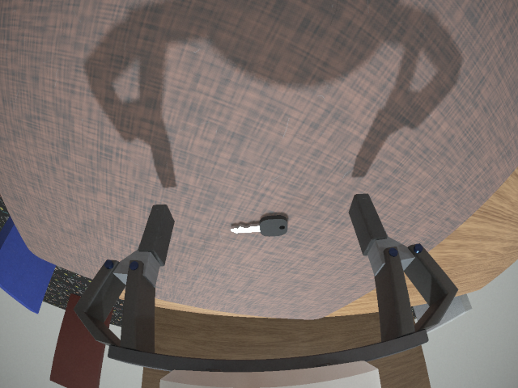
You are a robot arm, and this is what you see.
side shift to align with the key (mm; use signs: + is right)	+4
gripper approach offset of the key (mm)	11
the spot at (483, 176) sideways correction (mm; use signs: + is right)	+186
